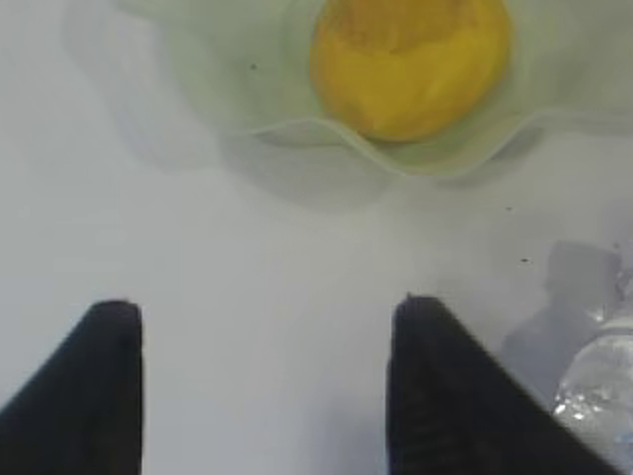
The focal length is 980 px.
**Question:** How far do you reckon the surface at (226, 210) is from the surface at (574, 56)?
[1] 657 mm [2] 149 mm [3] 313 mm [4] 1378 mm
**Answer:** [2]

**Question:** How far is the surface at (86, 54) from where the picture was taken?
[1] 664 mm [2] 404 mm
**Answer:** [2]

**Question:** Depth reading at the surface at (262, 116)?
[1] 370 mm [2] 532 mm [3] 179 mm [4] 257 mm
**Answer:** [1]

